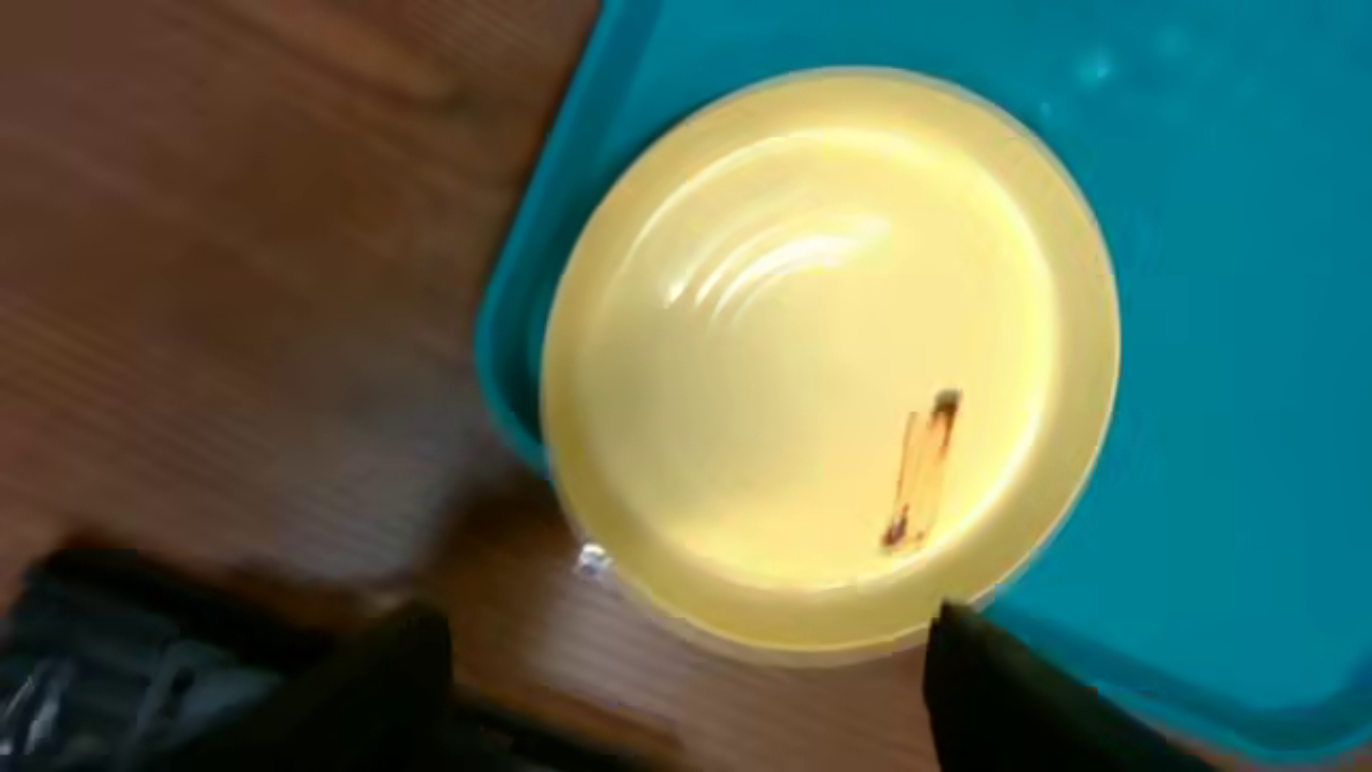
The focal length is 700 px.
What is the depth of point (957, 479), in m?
0.248
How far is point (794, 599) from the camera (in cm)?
25.1
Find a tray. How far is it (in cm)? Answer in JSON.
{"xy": [1188, 597], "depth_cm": 28.4}
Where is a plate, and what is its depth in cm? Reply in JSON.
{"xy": [830, 352], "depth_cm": 23.1}
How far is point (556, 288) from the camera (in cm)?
22.8
